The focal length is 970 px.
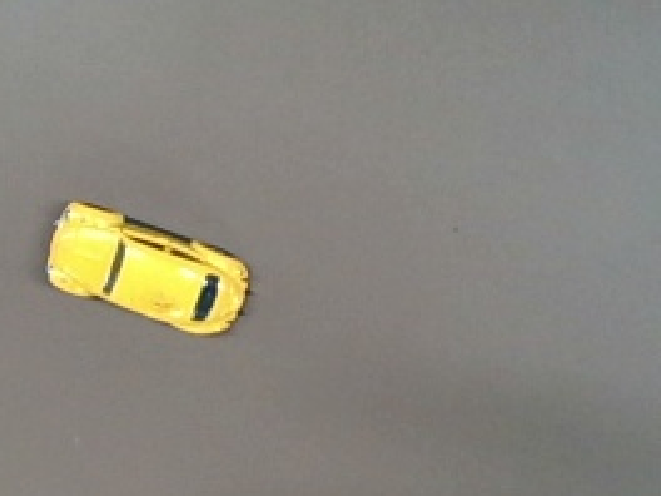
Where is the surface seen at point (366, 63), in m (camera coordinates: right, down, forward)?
(0.017, -0.095, 0.519)

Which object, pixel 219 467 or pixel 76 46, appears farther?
pixel 219 467

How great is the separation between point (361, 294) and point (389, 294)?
0.01 m

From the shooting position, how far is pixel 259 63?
513 millimetres

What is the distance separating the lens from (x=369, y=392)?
21.39 inches

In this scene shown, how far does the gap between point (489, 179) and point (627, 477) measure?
187 millimetres

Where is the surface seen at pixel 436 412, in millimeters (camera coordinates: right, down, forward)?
(58, 92, 548)

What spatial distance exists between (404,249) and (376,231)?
18 mm

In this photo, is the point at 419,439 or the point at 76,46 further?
the point at 419,439

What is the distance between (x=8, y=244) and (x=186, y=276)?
10.5 centimetres

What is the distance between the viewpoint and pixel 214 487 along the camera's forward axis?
1.780 ft

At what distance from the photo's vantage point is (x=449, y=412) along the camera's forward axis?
0.55 metres

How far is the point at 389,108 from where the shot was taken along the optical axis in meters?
0.52

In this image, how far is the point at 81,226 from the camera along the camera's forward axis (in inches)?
19.51

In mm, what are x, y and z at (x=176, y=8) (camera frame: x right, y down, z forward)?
(-81, -123, 505)

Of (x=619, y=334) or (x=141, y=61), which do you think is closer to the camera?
(x=141, y=61)

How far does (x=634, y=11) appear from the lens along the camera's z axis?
528 millimetres

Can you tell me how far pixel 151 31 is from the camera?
1.658 ft

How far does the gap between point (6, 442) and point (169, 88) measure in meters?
0.22

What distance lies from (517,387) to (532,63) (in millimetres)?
173

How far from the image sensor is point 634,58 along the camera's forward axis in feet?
1.74
